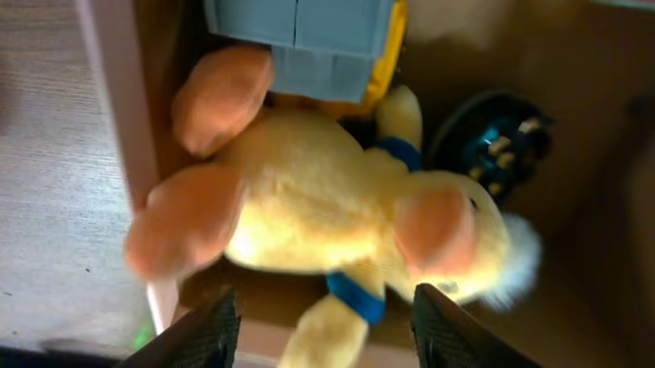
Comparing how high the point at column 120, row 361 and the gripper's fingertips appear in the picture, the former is lower.
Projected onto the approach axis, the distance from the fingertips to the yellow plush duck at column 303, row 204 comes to 2.1 cm.
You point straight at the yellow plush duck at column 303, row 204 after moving 0.7 cm to the left and 2.0 cm up.
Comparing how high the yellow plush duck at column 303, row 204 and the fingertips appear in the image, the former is higher.
